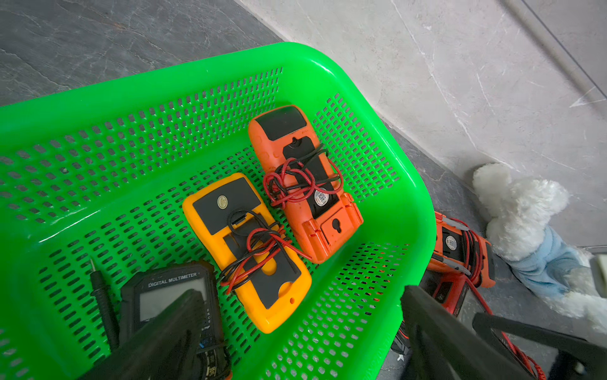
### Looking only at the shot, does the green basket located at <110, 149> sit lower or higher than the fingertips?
Higher.

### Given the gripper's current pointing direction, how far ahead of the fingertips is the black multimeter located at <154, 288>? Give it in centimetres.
Around 4.6 centimetres.

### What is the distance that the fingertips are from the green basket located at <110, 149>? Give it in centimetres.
Around 18.5 centimetres.

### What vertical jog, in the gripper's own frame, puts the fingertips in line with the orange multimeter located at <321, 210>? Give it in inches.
Down 2.0 inches.

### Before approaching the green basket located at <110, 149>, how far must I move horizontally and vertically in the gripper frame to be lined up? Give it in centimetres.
Left 15.3 centimetres and up 3.3 centimetres.

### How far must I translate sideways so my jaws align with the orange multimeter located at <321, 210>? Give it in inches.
Right 0.8 inches.

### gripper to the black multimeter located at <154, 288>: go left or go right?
Left.

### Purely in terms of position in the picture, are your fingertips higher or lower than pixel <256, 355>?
Higher.

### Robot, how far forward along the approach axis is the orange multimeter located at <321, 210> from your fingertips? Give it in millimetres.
Around 143 millimetres.

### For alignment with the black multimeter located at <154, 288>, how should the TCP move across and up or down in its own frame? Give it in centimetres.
Left 11.1 centimetres and down 5.1 centimetres.

